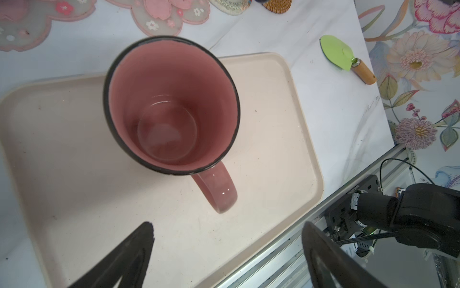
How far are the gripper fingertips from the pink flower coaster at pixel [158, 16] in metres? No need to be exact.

0.27 meters.

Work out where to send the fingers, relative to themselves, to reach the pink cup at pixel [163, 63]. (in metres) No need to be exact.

Left 0.05 meters / up 0.08 meters / forward 0.07 meters.

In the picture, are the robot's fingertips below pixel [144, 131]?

Yes.

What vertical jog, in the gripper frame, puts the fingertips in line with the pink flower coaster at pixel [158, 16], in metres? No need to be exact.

Up 0.13 meters.

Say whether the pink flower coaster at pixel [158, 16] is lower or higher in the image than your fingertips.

Higher.

